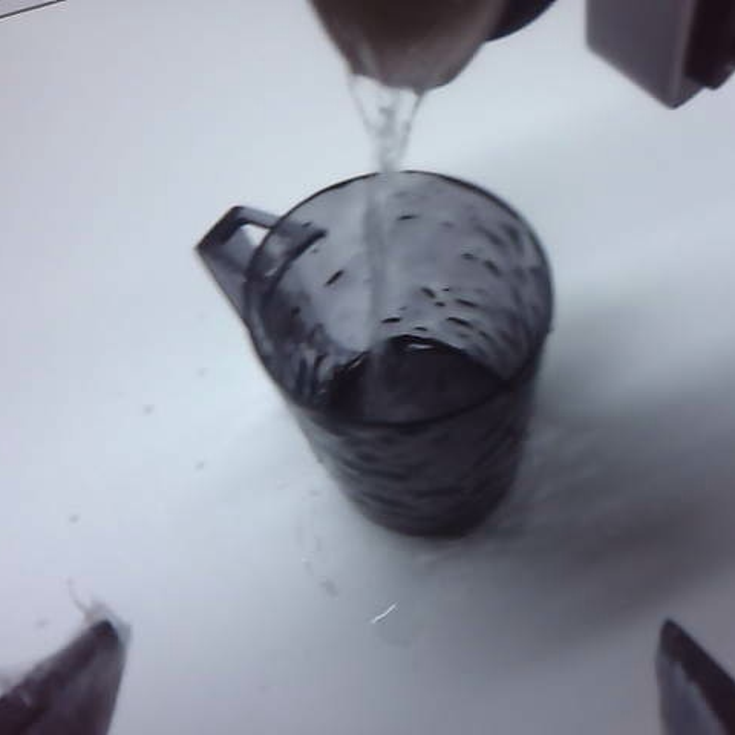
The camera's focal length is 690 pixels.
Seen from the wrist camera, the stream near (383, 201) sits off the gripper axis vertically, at 2.7 cm up.
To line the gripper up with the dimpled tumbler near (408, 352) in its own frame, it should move 0.7 cm left and 3.8 cm down.
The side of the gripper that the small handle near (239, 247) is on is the left.
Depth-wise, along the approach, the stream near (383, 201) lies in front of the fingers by 12.7 cm.
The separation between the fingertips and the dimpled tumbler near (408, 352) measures 16.5 cm.
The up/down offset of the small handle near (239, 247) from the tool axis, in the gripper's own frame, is 1.4 cm up.
